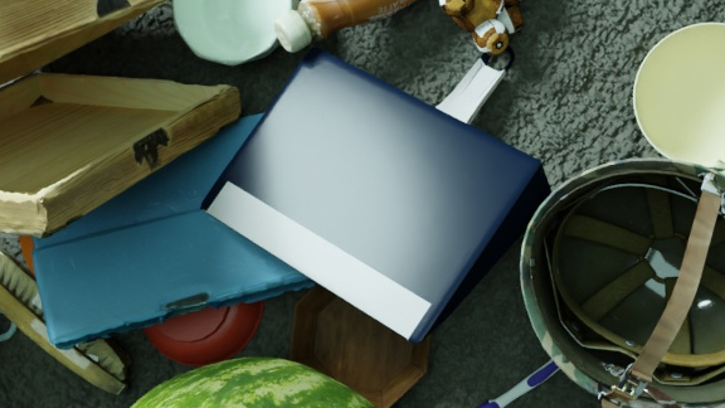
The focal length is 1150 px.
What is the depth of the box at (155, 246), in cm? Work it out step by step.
Endpoints: (49, 340), (291, 267)
Physical size ~ 21.6 cm
Apparent size = sqrt((291 - 49)**2 + (340 - 267)**2) = 253 px
Depth = focal length * physical size / apparent size = 1150 * 21.6 / 253 = 98.2 cm
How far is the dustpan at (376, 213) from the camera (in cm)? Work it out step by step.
Endpoints: (265, 112), (495, 262)
Physical size ~ 23.0 cm
Apparent size = sqrt((495 - 265)**2 + (262 - 112)**2) = 275 px
Depth = focal length * physical size / apparent size = 1150 * 23.0 / 275 = 96.2 cm
